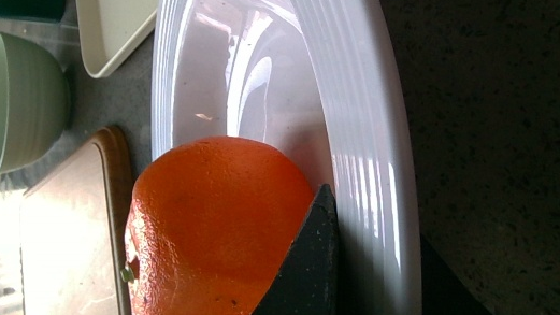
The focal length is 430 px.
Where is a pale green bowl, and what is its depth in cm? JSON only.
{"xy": [25, 90], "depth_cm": 37.6}
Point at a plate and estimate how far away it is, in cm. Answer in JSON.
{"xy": [273, 53], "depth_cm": 16.0}
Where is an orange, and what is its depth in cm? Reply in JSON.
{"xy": [218, 209], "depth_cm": 11.7}
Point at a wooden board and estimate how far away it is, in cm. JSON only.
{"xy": [95, 203], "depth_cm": 32.5}
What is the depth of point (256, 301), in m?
0.11
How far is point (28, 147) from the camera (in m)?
0.40
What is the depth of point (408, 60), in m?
0.14
